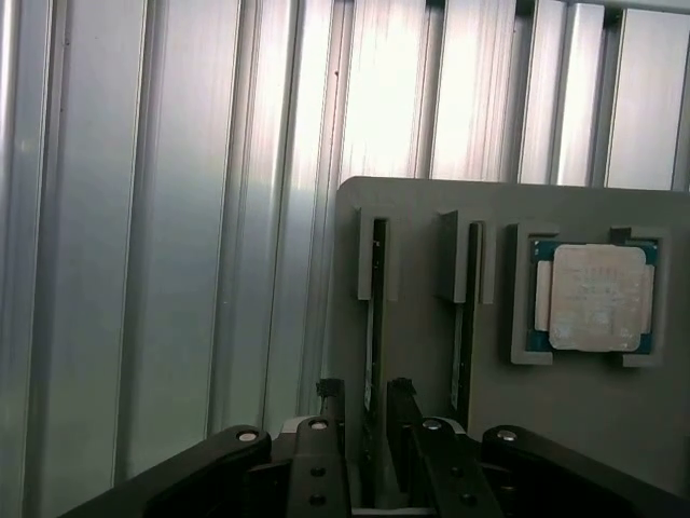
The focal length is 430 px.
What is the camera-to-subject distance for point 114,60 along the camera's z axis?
7.19 inches

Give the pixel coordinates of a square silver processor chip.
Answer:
[594, 297]

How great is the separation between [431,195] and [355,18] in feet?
0.280

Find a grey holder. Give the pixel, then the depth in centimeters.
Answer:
(431,216), 18.1 centimeters

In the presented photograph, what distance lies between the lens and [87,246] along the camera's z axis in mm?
183

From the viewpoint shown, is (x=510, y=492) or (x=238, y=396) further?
(x=238, y=396)

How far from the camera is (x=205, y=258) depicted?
0.185 metres

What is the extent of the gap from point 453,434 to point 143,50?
0.635 ft

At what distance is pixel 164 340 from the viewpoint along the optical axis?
0.608ft

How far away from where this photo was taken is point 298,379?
188 mm

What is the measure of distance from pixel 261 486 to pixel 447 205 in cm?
13.1

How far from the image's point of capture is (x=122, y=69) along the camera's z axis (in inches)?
7.19

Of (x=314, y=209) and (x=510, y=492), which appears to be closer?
(x=510, y=492)

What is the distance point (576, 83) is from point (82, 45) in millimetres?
218

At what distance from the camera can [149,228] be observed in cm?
18.4

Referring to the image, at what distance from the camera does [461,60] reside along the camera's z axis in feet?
0.612

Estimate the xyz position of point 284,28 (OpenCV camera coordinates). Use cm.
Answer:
(-2.6, -10.3, 18.5)

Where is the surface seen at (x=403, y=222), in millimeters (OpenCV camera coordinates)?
(25, -18, 180)
